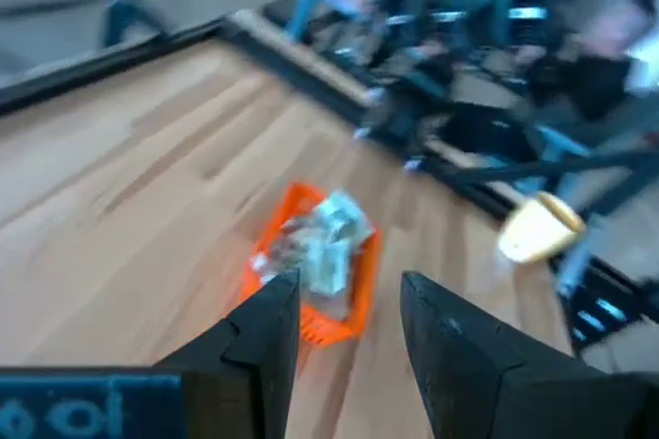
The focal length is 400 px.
left or right the bin located at (311, 262) - Left.
